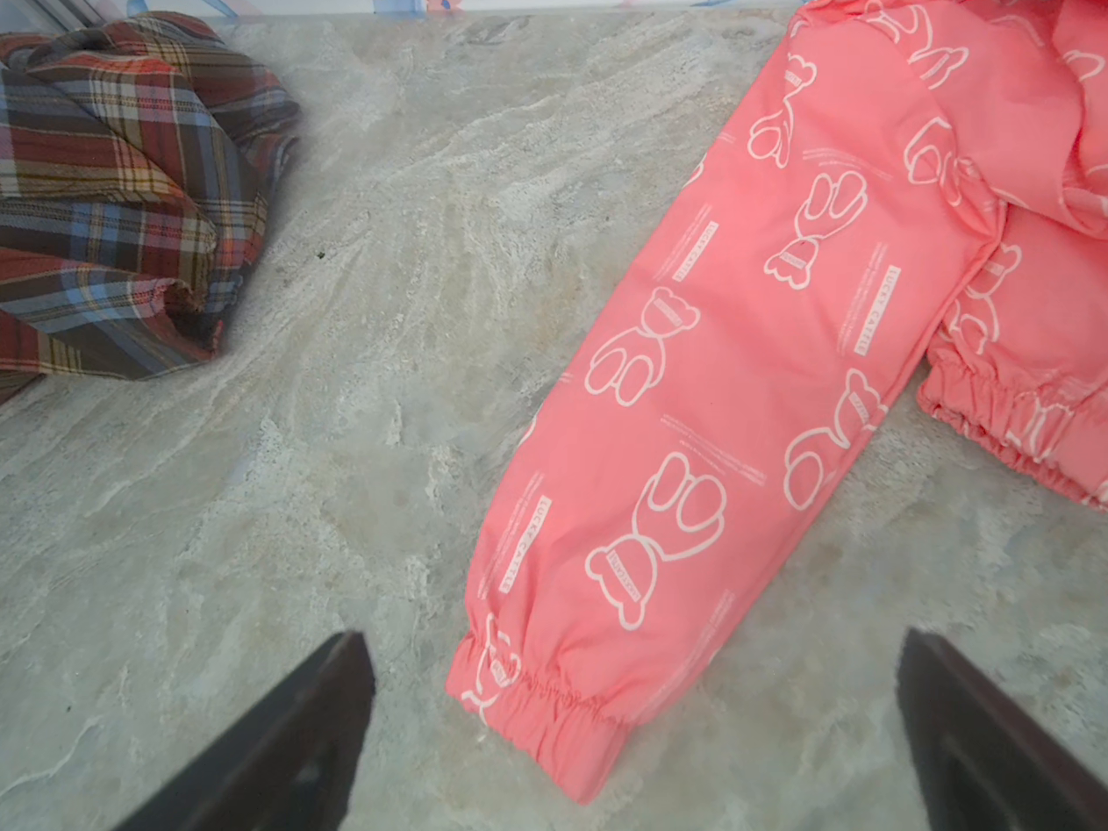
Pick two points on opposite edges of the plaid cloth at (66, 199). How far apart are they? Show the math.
Real span: about 23.5 cm
Opposite edges: (6, 398), (121, 21)
Span in the image = sqrt((121 - 6)^2 + (398 - 21)^2) = 394 px
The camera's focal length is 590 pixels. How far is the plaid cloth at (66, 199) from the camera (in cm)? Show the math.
Depth = focal length * real span / span in the image = 590 * 23.5 / 394 = 35.2 cm
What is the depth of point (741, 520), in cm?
23.9
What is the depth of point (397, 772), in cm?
24.2
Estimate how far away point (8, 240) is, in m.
0.305
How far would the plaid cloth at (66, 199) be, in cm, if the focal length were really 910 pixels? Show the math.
Depth = focal length * real span / span in the image = 910 * 23.5 / 394 = 54.3 cm
